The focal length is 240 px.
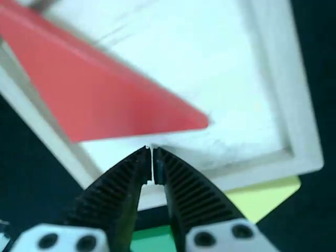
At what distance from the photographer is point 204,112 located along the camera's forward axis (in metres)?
0.113

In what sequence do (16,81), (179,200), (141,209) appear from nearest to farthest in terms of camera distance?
(179,200) < (16,81) < (141,209)

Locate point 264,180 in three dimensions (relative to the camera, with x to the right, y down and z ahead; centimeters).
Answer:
(5.4, 3.2, 13.0)

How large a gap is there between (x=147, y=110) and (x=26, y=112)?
6.4 cm

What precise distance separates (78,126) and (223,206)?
0.079 m

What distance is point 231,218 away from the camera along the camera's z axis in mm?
84

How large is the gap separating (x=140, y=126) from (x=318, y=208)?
0.378 feet

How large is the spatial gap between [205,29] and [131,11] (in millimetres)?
30

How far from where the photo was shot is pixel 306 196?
0.445 feet

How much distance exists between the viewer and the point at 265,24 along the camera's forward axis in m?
0.090

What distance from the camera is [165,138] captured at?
124mm

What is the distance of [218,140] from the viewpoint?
0.121 metres

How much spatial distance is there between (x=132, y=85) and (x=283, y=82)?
6.4cm

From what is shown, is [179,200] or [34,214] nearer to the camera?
[179,200]

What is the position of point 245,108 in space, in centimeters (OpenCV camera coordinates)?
(3.7, -0.7, 11.0)

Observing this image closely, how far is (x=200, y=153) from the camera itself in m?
0.127

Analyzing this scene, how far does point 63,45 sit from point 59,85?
0.063 ft

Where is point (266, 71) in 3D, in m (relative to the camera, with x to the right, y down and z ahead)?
(0.042, -0.021, 0.100)

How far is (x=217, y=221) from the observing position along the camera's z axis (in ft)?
0.270

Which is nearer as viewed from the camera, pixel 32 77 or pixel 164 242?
pixel 32 77

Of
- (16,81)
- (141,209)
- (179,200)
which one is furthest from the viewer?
(141,209)

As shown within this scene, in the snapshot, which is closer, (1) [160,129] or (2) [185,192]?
(2) [185,192]

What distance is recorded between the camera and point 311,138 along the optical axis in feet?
0.368
